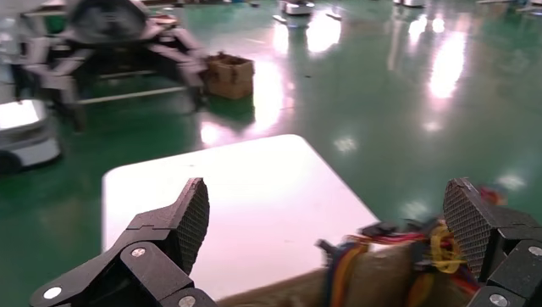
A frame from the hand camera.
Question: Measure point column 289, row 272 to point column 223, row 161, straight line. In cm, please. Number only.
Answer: 43.7

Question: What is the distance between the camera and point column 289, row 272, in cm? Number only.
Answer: 70.3

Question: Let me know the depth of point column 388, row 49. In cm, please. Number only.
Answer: 424.1

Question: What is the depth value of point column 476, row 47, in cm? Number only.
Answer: 429.0

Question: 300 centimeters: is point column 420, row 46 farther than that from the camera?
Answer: Yep

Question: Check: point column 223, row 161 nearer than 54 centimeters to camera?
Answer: Nope

